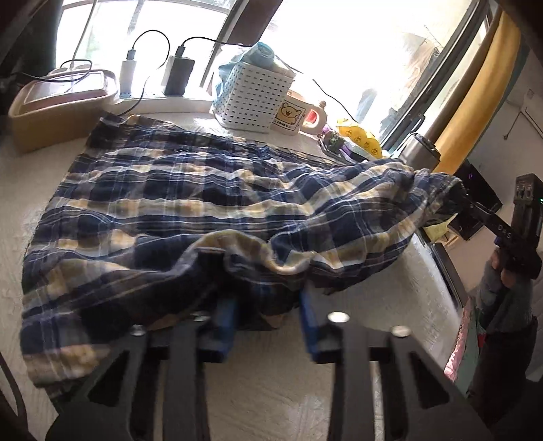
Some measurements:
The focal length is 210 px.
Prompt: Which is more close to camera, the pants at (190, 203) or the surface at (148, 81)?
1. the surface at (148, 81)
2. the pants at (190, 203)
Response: 2. the pants at (190, 203)

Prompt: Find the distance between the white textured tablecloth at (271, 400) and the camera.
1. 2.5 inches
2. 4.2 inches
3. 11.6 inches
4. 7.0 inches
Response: 2. 4.2 inches

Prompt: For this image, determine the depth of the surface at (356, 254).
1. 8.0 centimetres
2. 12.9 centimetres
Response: 2. 12.9 centimetres

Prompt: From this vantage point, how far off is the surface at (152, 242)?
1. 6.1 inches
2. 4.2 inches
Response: 2. 4.2 inches

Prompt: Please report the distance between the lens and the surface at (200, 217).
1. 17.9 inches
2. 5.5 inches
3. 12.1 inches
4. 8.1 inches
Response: 2. 5.5 inches

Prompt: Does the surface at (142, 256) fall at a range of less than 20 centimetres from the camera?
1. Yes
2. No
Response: 1. Yes

